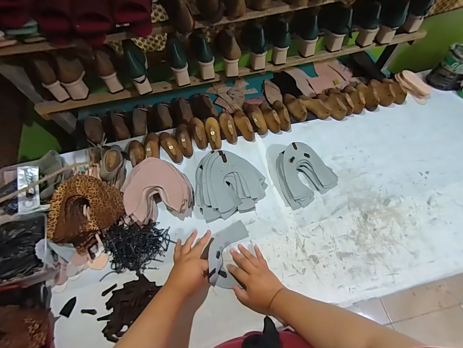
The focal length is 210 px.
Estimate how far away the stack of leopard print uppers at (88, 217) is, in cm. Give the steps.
Endpoints: (110, 184), (80, 253)
Physical size ≈ 20.5 cm
Size in the image = √((110 - 80)² + (253 - 184)²) = 75 px
Distance = focal length · physical size / size in the image = 210 · 20.5 / 75 = 57.4 cm
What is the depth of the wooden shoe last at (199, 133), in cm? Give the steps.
Endpoints: (194, 116), (202, 149)
Physical size ≈ 12.1 cm
Size in the image = √((202 - 194)² + (149 - 116)²) = 34 px
Distance = focal length · physical size / size in the image = 210 · 12.1 / 34 = 74.7 cm
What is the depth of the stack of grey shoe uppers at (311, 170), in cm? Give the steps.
Endpoints: (290, 143), (324, 193)
Physical size ≈ 19.1 cm
Size in the image = √((324 - 290)² + (193 - 143)²) = 60 px
Distance = focal length · physical size / size in the image = 210 · 19.1 / 60 = 66.9 cm
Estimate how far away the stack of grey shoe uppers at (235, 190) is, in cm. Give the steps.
Endpoints: (195, 186), (267, 186)
Physical size ≈ 22.2 cm
Size in the image = 267 - 195 = 72 px
Distance = focal length · physical size / size in the image = 210 · 22.2 / 72 = 64.8 cm
